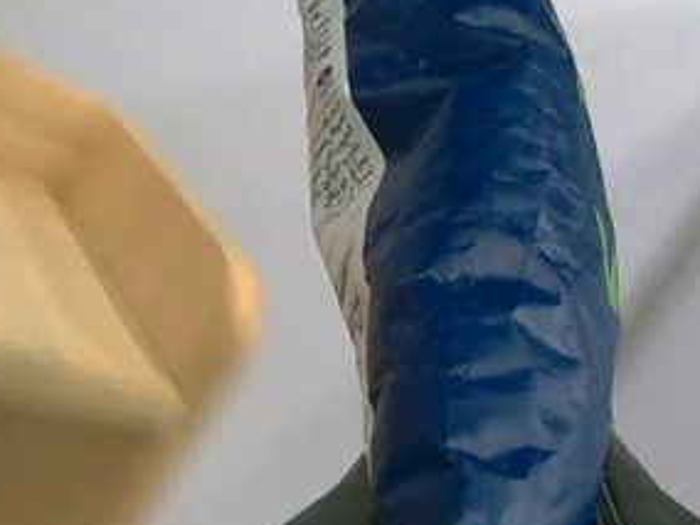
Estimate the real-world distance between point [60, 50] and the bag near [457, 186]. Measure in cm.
60.6 centimetres
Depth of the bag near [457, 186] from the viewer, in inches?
3.9 inches
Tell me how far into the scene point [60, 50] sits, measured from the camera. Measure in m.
0.659 metres
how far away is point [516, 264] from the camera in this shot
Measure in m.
0.095 metres
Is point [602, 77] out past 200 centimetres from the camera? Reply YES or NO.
NO
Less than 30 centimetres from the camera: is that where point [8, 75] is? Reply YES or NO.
NO
